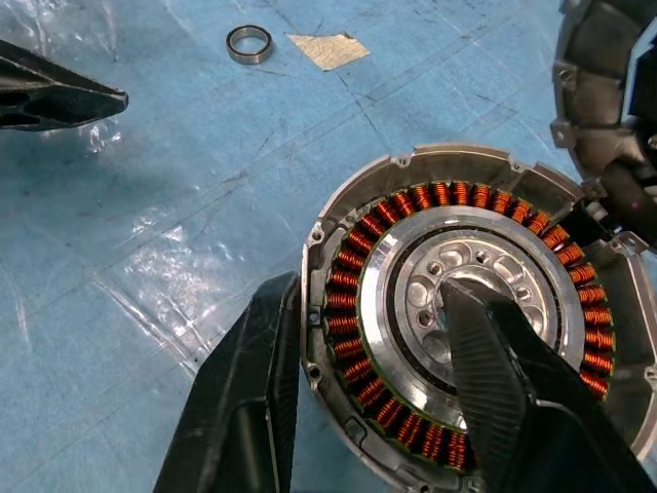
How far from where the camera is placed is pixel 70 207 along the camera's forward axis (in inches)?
5.67

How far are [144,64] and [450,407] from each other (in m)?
0.176

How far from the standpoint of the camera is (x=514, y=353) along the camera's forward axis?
0.218 ft

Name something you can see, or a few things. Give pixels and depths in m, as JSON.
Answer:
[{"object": "motor housing", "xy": [413, 292], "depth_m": 0.102}]

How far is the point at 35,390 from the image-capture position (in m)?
0.119

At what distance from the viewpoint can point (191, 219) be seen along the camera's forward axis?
0.476 ft

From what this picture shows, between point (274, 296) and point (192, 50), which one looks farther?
point (192, 50)

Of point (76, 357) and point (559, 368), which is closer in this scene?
point (559, 368)

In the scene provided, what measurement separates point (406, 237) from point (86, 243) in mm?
108

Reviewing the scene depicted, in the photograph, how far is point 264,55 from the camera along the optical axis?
6.94 inches

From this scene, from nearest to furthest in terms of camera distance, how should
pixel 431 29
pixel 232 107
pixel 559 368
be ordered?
pixel 559 368 → pixel 232 107 → pixel 431 29

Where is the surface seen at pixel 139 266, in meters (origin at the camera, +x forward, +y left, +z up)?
(0.137, 0.062, -0.006)

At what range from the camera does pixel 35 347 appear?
4.89 inches

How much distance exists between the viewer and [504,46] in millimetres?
192

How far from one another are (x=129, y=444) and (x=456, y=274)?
0.102 m

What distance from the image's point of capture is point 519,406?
6.2 cm

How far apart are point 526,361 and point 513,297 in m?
0.041

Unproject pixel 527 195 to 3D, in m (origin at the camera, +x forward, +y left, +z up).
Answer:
(0.116, -0.058, 0.015)
